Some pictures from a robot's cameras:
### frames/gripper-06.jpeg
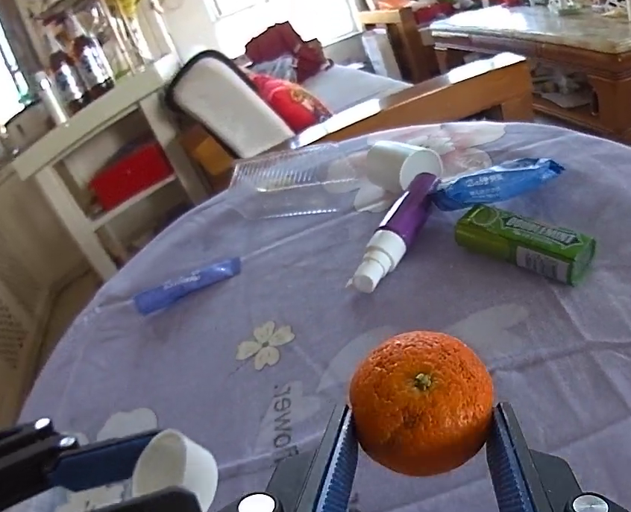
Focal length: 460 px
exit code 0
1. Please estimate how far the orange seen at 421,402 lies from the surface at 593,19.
The distance is about 2300 millimeters.
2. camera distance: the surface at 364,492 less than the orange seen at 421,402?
no
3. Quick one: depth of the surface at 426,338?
Maybe 117 millimeters.
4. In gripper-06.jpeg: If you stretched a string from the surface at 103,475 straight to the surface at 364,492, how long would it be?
They're about 113 millimeters apart.
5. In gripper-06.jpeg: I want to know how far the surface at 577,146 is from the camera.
Roughly 311 millimeters.
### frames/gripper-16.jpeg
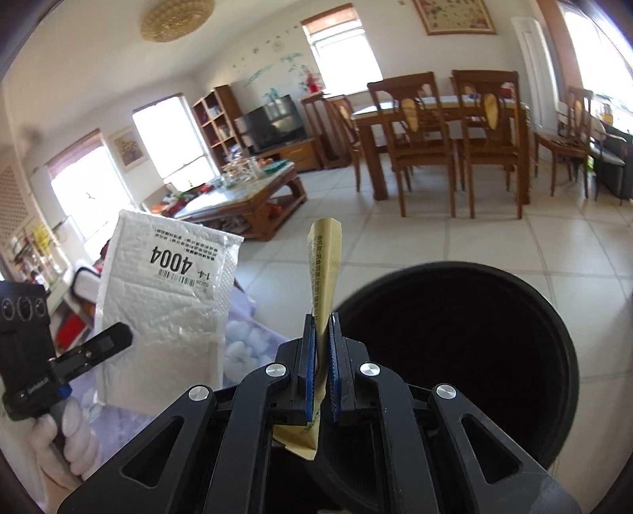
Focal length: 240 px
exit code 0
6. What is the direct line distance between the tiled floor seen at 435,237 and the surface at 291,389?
They're about 1568 millimeters apart.
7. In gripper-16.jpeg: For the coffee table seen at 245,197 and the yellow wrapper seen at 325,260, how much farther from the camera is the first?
It's 1821 millimeters deeper.
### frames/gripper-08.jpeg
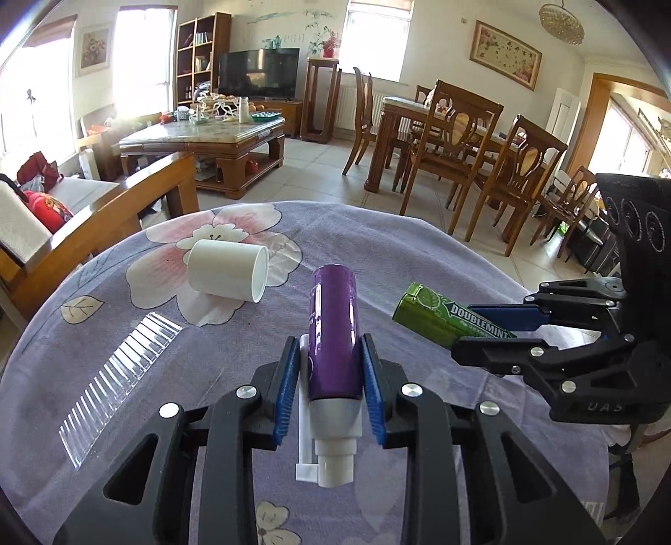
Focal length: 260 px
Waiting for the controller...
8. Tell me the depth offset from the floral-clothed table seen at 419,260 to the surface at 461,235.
1482 millimeters.
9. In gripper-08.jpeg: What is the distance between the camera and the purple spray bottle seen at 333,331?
Roughly 114 millimeters.
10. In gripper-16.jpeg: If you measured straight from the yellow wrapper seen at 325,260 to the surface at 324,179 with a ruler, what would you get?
Around 3019 millimeters.
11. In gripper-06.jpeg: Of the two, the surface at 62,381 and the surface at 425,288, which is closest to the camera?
The surface at 425,288.
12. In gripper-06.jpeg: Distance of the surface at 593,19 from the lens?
That's 1673 millimeters.
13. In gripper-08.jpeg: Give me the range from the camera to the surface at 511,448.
Maybe 46 millimeters.
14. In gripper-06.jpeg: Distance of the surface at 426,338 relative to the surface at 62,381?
The distance is about 345 millimeters.
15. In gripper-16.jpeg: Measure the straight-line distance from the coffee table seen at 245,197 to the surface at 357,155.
It comes to 1057 millimeters.
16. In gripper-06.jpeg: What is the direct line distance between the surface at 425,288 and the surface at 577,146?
I'd say 181 millimeters.
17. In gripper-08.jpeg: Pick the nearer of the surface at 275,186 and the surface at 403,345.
The surface at 403,345 is closest.
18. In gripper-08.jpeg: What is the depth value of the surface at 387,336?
It's 178 millimeters away.
